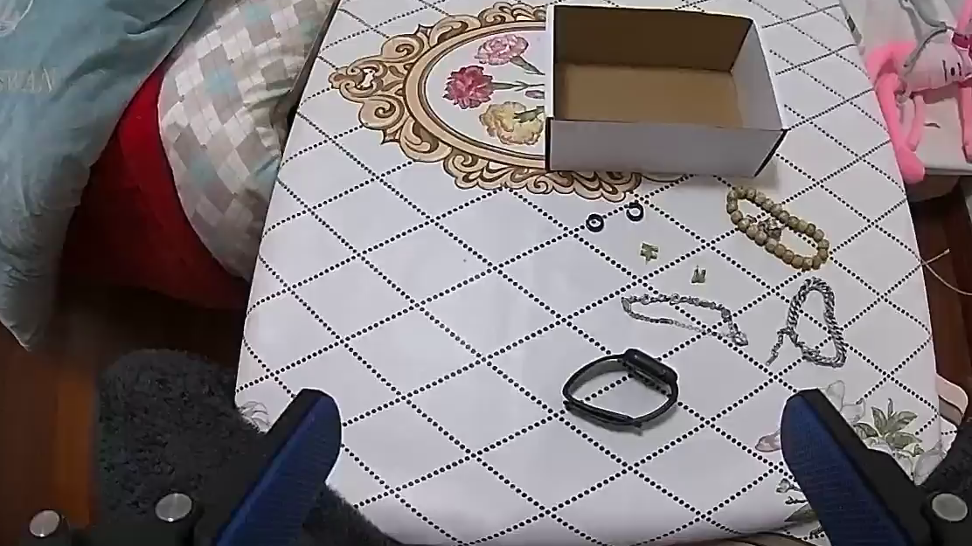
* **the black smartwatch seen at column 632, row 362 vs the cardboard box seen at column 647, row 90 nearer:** the black smartwatch
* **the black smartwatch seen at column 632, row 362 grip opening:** 5.3 cm
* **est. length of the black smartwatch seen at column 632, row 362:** 7.6 cm
